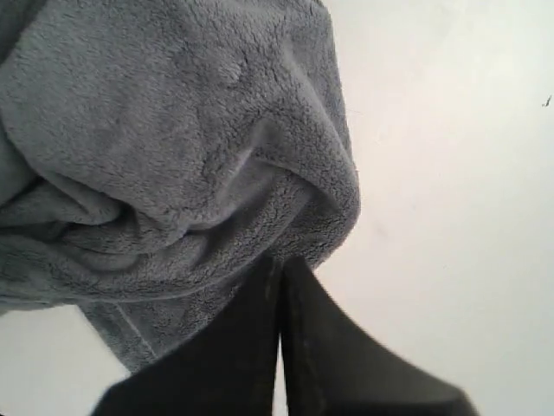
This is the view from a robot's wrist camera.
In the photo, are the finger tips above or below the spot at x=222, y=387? Above.
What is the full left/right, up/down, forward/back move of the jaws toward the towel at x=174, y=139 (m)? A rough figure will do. 0.04 meters to the left, 0.03 meters up and 0.08 meters forward.
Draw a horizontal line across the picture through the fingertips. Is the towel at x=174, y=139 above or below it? Above.
